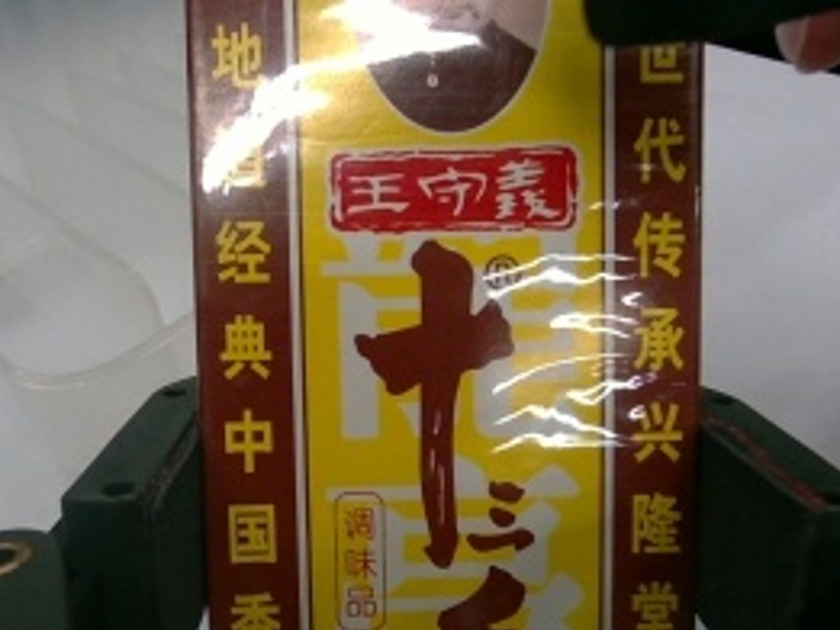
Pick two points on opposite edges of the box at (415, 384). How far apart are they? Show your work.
Actual size ~ 5.4 cm
Opposite edges: (201, 384), (696, 384)
Size in the image = 696 - 201 = 495 px
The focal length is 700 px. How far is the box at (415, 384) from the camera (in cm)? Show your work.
Distance = focal length * actual size / size in the image = 700 * 5.4 / 495 = 7.6 cm
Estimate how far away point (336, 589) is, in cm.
7.7
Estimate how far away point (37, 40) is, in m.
0.240
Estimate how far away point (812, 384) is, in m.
0.230
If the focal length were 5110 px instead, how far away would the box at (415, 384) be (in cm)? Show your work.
Distance = focal length * actual size / size in the image = 5110 * 5.4 / 495 = 55.7 cm
